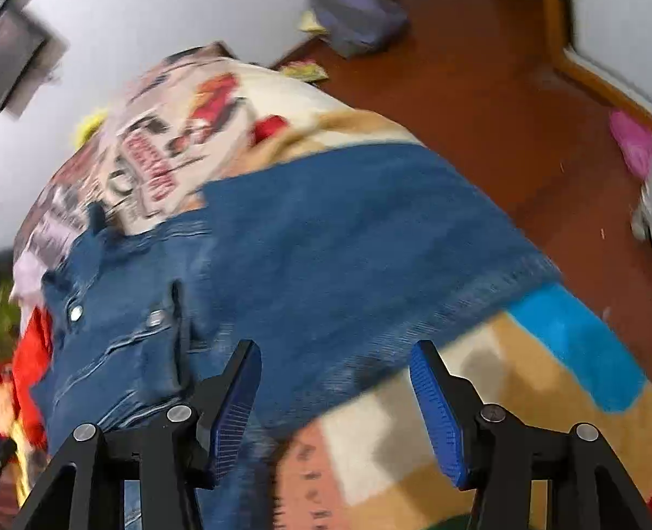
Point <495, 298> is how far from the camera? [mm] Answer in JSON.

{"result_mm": 164}

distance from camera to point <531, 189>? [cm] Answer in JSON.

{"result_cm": 66.5}

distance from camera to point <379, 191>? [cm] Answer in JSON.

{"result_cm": 21.8}

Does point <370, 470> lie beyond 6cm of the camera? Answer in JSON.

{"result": true}

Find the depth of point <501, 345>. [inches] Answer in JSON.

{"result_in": 5.9}

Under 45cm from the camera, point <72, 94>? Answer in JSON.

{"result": false}

